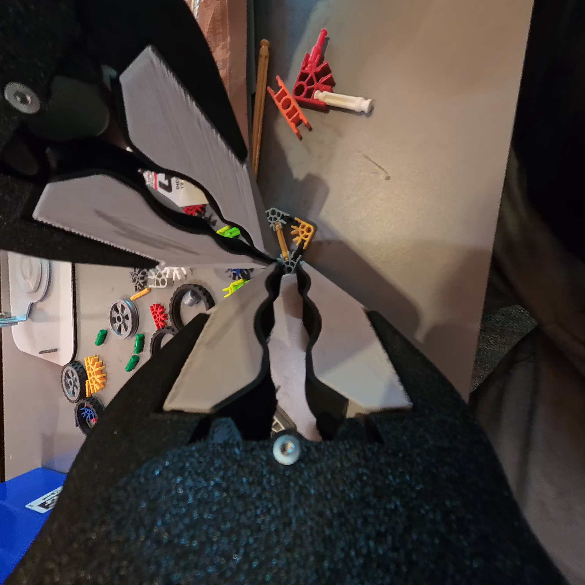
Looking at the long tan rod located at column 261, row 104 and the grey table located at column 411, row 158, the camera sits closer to the grey table.
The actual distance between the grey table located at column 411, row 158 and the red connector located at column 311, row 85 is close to 3 in.
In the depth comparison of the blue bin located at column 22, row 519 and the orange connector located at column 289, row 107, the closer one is the orange connector.
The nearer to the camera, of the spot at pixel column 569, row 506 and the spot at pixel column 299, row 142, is the spot at pixel column 299, row 142.
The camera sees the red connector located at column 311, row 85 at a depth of 5 in.
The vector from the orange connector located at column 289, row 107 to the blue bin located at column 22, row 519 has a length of 16 in.
